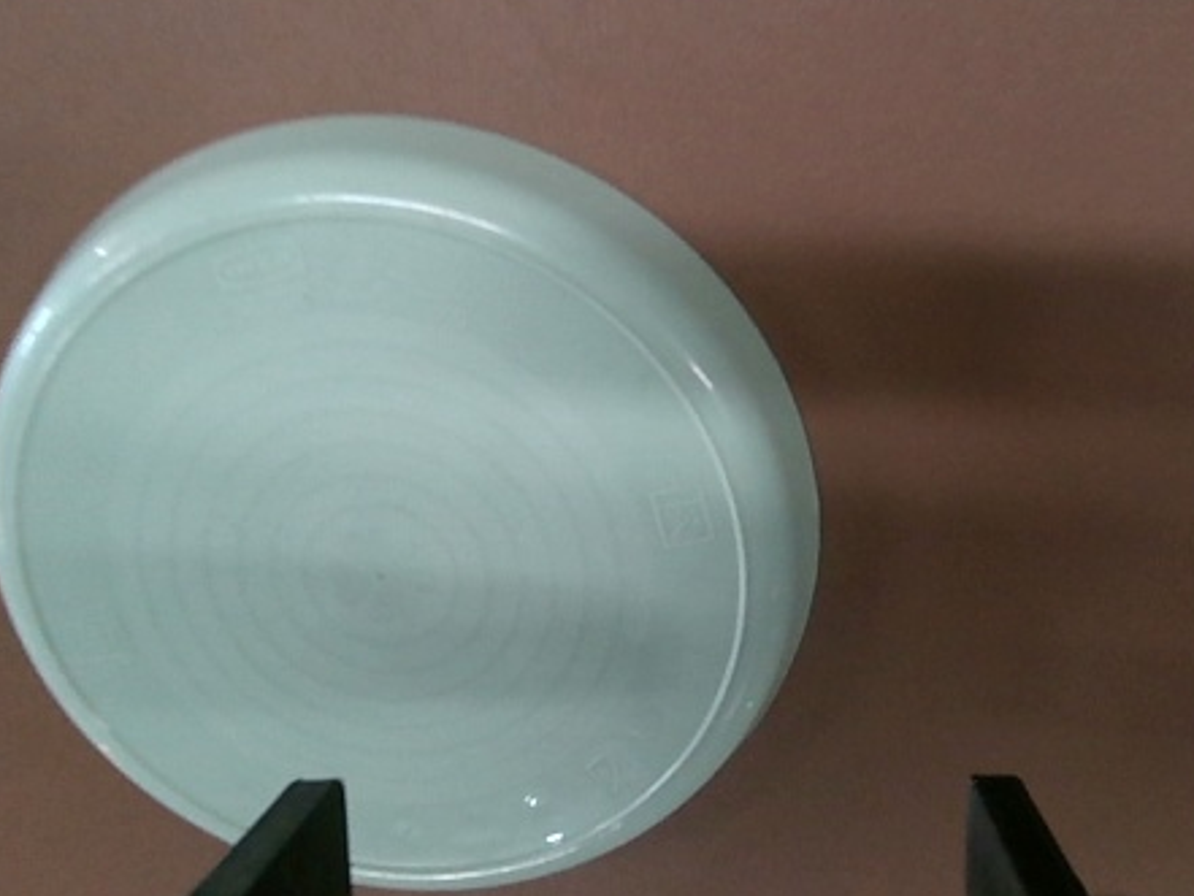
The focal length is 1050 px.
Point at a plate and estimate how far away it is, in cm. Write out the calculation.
Pixel: (399, 480)
Edge pixels: (1, 374), (801, 625)
Size in pixels = √((801 - 1)² + (625 - 374)²) = 838 px
Physical size ≈ 16.4 cm
Distance = focal length × physical size / size in pixels = 1050 × 16.4 / 838 = 20.5 cm
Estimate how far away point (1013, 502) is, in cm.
22.2
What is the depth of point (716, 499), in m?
0.201
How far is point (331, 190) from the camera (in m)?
0.186
